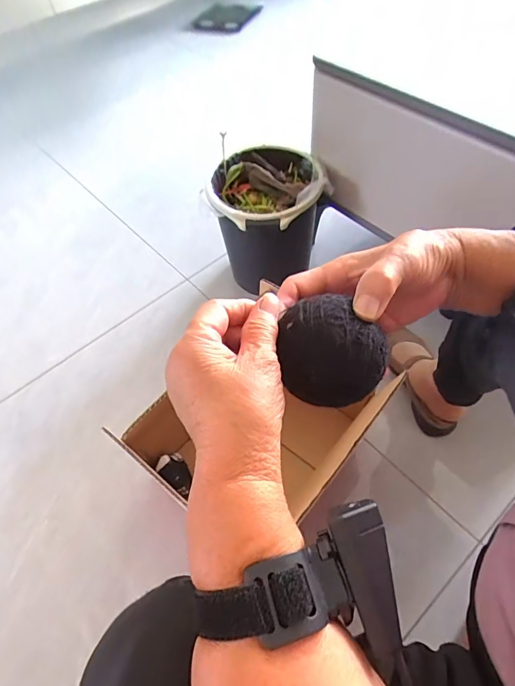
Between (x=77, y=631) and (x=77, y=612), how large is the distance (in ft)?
0.078

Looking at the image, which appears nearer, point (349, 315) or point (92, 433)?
point (349, 315)

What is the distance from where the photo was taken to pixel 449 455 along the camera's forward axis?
0.777 meters

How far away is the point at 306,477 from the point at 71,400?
1.638ft

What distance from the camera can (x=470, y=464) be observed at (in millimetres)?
769

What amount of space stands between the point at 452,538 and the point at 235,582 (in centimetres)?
60.7

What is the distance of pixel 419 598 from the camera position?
2.078ft

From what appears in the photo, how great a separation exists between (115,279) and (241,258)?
0.362m

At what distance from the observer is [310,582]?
210 mm

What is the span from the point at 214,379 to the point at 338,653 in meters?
0.149

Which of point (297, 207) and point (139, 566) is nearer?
point (139, 566)

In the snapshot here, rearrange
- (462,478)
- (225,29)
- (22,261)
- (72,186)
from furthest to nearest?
1. (225,29)
2. (72,186)
3. (22,261)
4. (462,478)

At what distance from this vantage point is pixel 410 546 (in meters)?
0.674

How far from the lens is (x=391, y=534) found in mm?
696

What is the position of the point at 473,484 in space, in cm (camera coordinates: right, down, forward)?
(39.6, 25.9, 77.2)

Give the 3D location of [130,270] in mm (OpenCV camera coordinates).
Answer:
(-335, -191, 1111)

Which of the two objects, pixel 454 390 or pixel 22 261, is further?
pixel 22 261

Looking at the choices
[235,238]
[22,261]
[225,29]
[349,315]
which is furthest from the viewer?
[225,29]

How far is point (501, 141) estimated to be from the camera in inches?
23.41

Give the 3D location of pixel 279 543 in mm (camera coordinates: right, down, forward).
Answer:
(11, 101, 213)

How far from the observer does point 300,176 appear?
2.951 ft

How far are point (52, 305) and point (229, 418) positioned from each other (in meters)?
0.962

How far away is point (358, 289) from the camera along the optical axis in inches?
10.90
